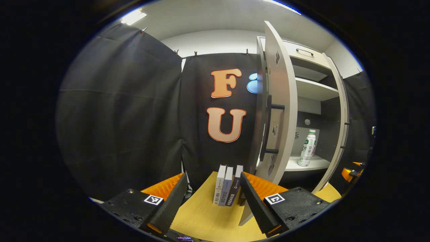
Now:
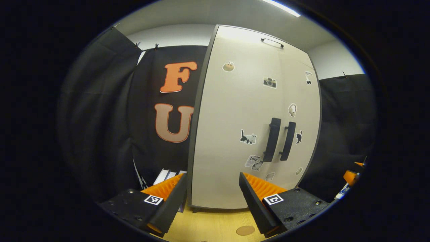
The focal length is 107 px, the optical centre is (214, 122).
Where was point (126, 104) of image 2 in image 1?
[177, 107]
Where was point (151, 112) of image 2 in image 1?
[203, 115]
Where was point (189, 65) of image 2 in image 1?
[234, 71]
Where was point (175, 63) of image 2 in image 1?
[220, 70]
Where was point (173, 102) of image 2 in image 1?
[224, 105]
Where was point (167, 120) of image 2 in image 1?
[219, 122]
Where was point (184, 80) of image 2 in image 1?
[232, 86]
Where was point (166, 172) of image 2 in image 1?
[224, 167]
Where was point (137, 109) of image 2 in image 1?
[189, 112]
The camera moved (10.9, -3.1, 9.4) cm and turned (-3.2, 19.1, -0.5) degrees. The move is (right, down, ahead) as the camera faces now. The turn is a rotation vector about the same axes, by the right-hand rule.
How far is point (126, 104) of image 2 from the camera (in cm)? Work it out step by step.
In image 1: (177, 107)
Lens distortion: too large to triangulate
Depth ≈ 63.9 cm
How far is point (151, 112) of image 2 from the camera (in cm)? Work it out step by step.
In image 1: (203, 115)
Lens distortion: too large to triangulate
Depth ≈ 76.1 cm
